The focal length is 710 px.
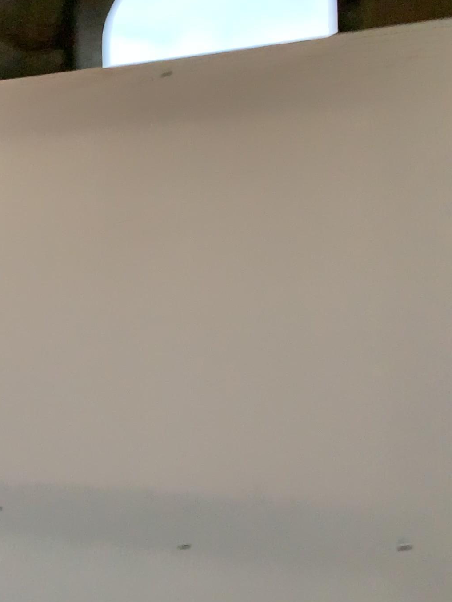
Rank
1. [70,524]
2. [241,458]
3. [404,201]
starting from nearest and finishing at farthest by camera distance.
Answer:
[404,201]
[241,458]
[70,524]

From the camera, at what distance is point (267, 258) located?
1529 millimetres

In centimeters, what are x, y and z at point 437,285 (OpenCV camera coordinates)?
(42, -3, 142)

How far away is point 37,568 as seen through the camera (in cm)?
175

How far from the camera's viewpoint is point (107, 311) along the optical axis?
1.66m

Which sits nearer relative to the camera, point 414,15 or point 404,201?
point 404,201

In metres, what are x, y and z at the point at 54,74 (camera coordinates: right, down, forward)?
(-0.42, -0.55, 1.68)

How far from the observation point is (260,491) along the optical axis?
156 cm

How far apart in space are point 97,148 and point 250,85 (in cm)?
40

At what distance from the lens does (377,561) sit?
149 centimetres

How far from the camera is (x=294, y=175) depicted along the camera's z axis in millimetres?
1501

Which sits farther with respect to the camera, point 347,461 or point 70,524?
point 70,524

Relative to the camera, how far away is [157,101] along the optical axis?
1.59 meters

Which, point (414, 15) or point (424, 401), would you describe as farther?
point (414, 15)

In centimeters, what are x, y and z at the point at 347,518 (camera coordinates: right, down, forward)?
(25, 44, 151)

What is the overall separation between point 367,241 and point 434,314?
20 centimetres

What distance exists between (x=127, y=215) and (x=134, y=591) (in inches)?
34.0

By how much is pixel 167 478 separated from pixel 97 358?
0.32m

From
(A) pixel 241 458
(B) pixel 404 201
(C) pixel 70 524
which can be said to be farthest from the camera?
(C) pixel 70 524

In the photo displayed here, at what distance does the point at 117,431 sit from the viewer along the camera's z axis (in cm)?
167

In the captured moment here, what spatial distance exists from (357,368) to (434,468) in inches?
9.4

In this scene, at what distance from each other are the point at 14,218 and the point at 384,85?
3.04 ft

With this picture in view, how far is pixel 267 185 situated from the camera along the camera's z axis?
1.52m
